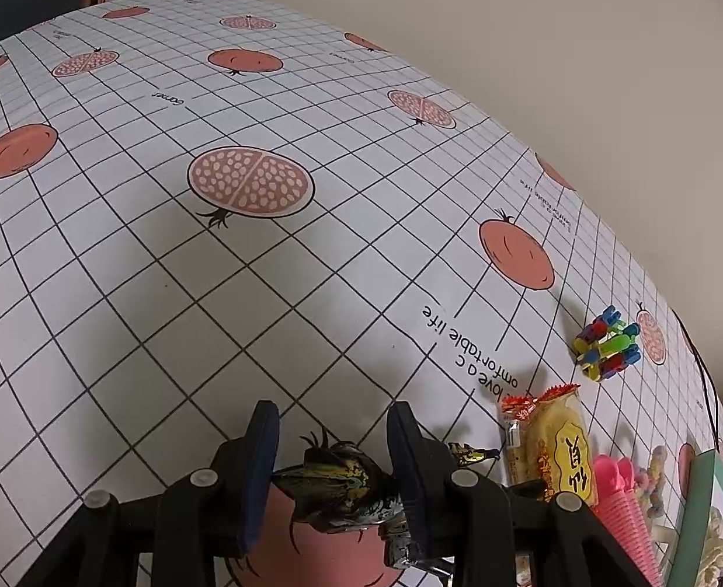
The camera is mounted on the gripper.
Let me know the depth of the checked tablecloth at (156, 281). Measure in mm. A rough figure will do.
135

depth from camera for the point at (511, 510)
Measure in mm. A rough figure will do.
66

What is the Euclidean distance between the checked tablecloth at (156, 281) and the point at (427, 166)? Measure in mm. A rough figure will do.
202

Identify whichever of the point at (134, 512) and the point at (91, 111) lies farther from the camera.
point at (91, 111)

